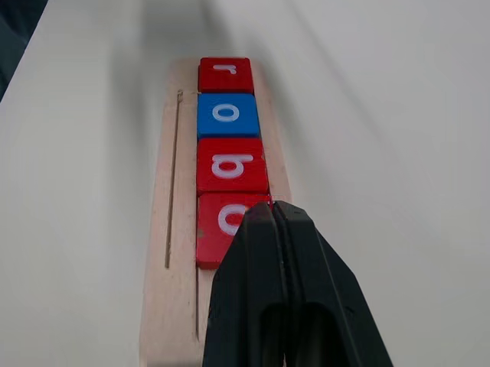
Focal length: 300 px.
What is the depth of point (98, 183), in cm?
14.3
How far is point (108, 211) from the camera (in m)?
0.136
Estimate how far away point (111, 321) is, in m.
0.110
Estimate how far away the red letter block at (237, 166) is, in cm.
13.9
